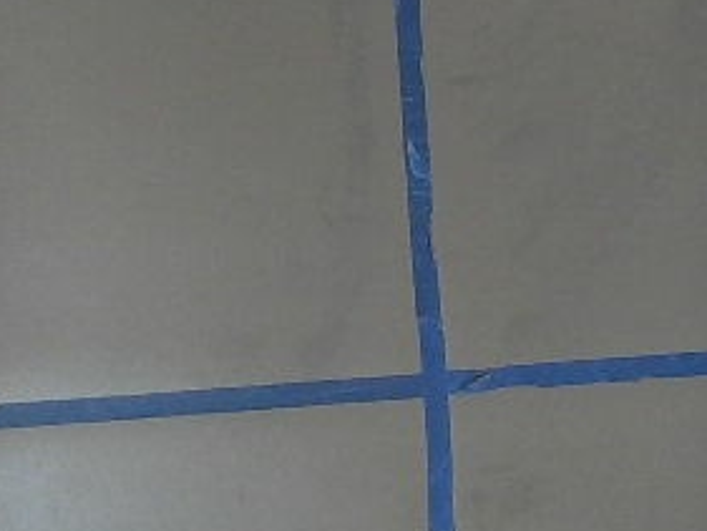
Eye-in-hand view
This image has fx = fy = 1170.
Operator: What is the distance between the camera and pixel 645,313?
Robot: 47.1 cm.
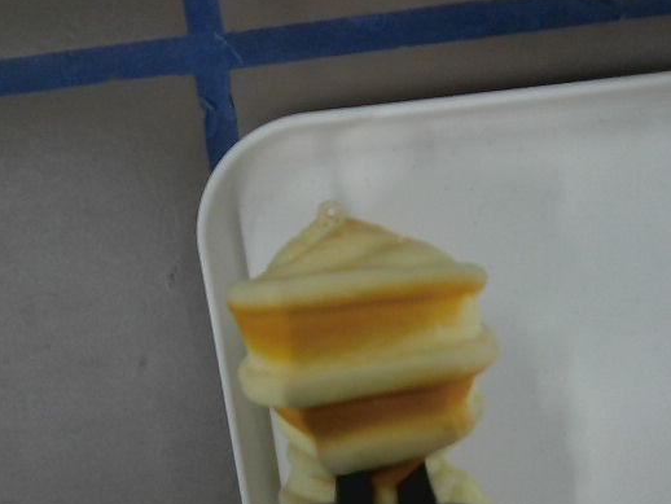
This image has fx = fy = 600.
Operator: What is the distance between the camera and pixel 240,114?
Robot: 17.7 cm.
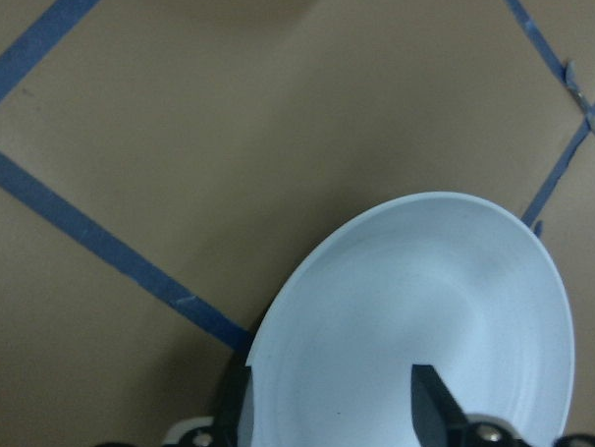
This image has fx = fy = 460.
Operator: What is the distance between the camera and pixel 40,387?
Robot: 17.0 cm.
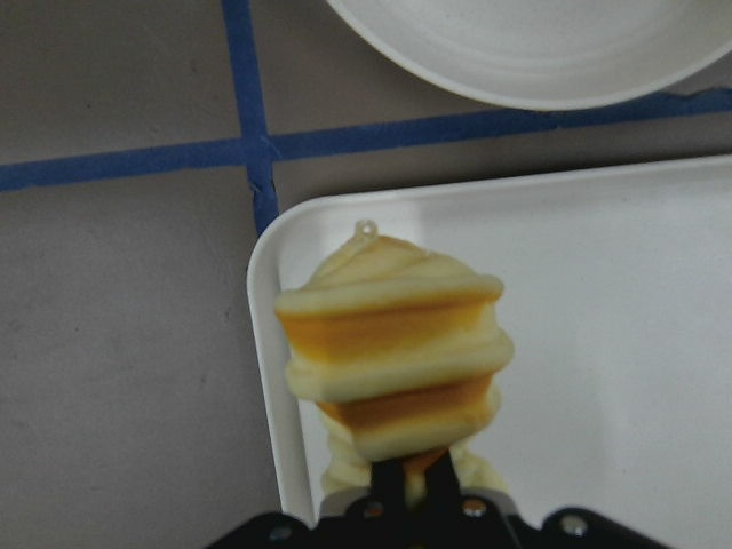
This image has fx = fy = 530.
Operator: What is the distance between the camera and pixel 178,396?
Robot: 22.9 cm.
